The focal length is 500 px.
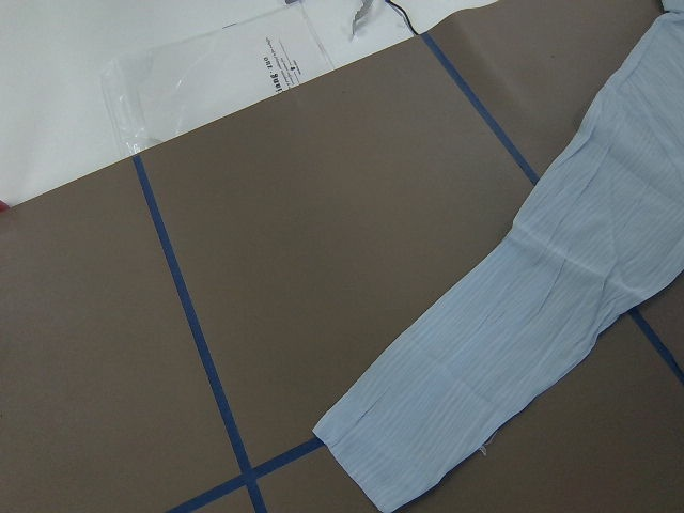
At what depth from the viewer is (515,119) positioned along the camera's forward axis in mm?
587

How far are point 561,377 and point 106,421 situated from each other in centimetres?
44.1

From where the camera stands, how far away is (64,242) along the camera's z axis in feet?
1.86

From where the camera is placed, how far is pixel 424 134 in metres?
0.59

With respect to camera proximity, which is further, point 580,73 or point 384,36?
point 384,36

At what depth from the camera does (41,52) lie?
83.7cm

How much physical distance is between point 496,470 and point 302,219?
1.039 feet

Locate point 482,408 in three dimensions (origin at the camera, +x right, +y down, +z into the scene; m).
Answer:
(0.130, 0.139, 0.463)

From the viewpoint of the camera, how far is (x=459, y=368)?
1.572 ft

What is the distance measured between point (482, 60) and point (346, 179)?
238mm

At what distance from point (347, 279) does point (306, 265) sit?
0.158ft

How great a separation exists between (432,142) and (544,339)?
0.833 ft

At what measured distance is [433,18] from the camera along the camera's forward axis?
800 mm

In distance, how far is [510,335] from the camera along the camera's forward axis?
48.8 centimetres

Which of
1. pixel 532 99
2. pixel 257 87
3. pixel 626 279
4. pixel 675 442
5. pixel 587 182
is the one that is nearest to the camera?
pixel 675 442

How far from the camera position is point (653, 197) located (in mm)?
532

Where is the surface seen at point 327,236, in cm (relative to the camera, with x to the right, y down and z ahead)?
(-1.6, -2.5, 54.6)

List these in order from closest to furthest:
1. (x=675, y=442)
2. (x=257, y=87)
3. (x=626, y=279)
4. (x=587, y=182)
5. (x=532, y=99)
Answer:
(x=675, y=442), (x=626, y=279), (x=587, y=182), (x=532, y=99), (x=257, y=87)

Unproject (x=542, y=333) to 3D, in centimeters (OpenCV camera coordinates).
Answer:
(19.5, 7.3, 48.6)

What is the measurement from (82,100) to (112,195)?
0.980 ft

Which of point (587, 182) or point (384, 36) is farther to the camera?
point (384, 36)

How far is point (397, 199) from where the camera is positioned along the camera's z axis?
55.8cm
